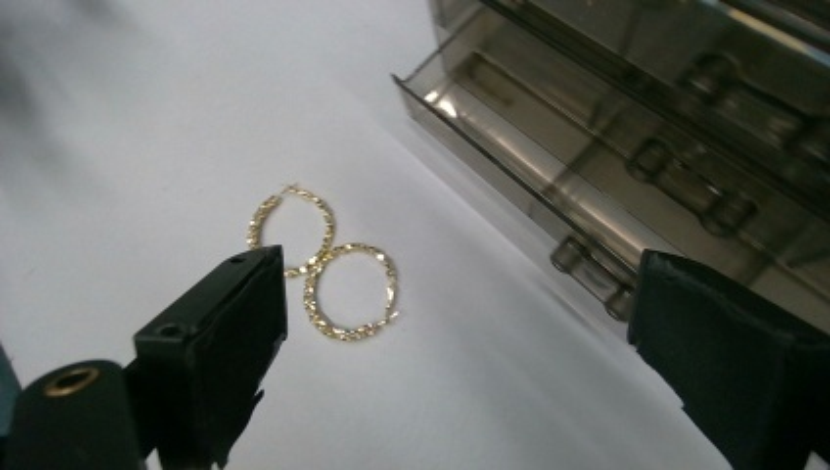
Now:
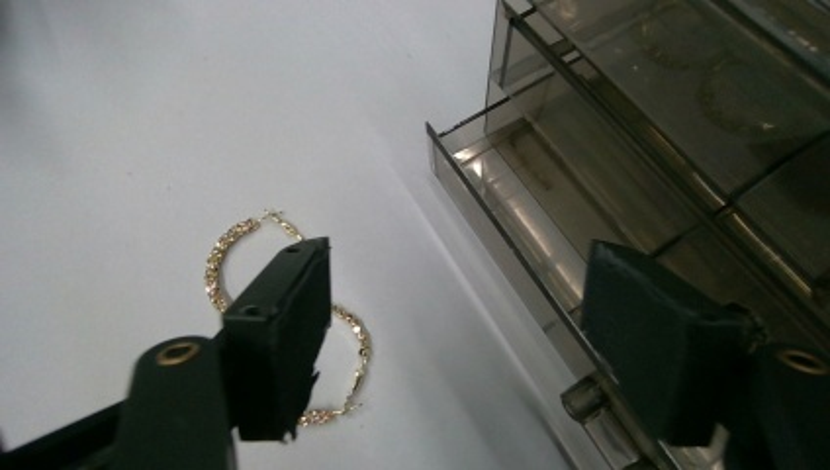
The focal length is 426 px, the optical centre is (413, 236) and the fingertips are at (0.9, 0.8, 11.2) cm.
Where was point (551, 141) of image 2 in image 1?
[505, 68]
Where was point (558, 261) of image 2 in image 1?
[534, 164]
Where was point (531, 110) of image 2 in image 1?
[479, 43]
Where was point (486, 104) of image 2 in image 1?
[438, 47]
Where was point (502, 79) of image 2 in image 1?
[443, 21]
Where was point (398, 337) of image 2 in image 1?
[416, 255]
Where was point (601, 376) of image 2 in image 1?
[578, 234]
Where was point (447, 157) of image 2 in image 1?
[420, 101]
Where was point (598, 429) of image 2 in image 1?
[582, 274]
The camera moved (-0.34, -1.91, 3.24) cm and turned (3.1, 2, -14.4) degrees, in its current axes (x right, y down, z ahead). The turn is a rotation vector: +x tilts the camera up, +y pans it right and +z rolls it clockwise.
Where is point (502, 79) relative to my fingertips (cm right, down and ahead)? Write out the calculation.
Same point in image 1: (443, 21)
Lens distortion: small
Without the rotation = (443, 21) rotated by (-3.1, -2, 14.4) degrees = (476, 62)
Disparity in x = 476 - 502 = -26 px
Pixels from centre = 476 - 413 = 63 px
Depth = (focal length × move right - pixels from centre × move ahead) / disparity = (426 × (-0.34) - 63 × 3.24) / (-26) = (-144.84 - 204.12) / (-26) = -348.96 / (-26) = 13.4 cm
Right of the camera = (x - centre x) × depth / focal length = (502 - 413) × 13.4 / 426 = 2.8 cm
Down from the camera = (y - centre y) × depth / focal length = (79 - 236) × 13.4 / 426 = -4.9 cm
From the fingertips = (right, down, depth) - fingertips = (2.8, -4.9, 13.4) - (0.9, 0.8, 11.2) = (1.9, -5.7, 2.2) cm
Between the fingers? no
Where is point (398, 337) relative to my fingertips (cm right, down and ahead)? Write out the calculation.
Same point in image 1: (416, 255)
Lens distortion: small
Without the rotation = (416, 255) rotated by (-3.1, -2, 14.4) degrees = (394, 276)
Disparity in y = 276 - 337 = -61 px
Pixels from centre = 276 - 236 = 40 px
Depth = (focal length × move down - pixels from centre × move ahead) / disparity = (426 × (-1.91) - 40 × 3.24) / (-61) = (-813.66 - 129.6) / (-61) = -943.26 / (-61) = 15.5 cm
Right of the camera = (x - centre x) × depth / focal length = (398 - 413) × 15.5 / 426 = -0.5 cm
Down from the camera = (y - centre y) × depth / focal length = (337 - 236) × 15.5 / 426 = 3.7 cm
From the fingertips = (right, down, depth) - fingertips = (-0.5, 3.7, 15.5) - (0.9, 0.8, 11.2) = (-1.4, 2.9, 4.3) cm
Between the fingers? no
